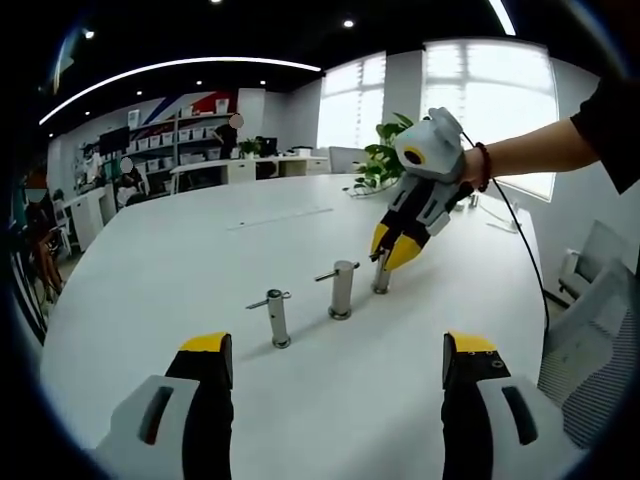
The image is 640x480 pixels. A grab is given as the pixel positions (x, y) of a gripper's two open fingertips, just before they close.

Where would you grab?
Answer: [[241, 350], [295, 301]]

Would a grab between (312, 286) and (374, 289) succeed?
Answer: Yes

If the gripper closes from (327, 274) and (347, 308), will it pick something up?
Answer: Yes

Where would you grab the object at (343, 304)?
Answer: [[303, 301], [364, 282]]

